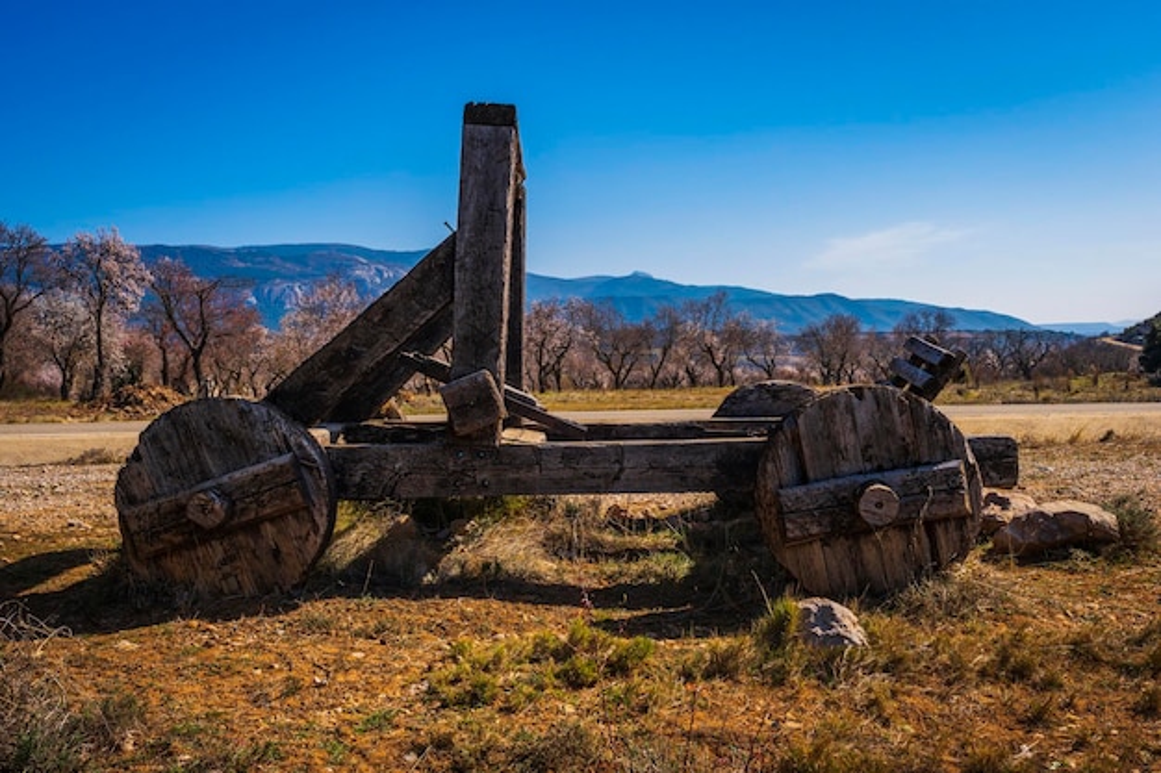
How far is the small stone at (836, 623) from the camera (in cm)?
377.1
